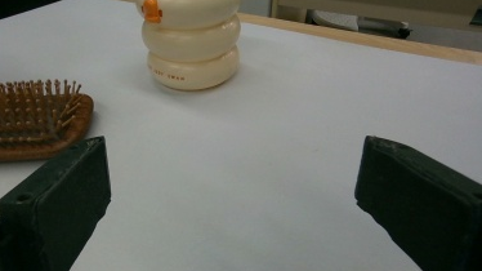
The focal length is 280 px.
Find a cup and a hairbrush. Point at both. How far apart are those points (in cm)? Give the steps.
Cup: at (187, 4), depth ≈ 23.9 cm
Hairbrush: at (12, 120), depth ≈ 22.5 cm
Gap in the image plane ≈ 17.3 cm
Depth gap = 23.9 - 22.5 = 1.4 cm
Straight-line distance = √(gap in the image plane² + depth gap²) = √(17.3² + 1.4²) = 17.4 cm
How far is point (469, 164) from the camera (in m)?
0.205
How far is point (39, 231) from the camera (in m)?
0.061
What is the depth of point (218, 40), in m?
0.268
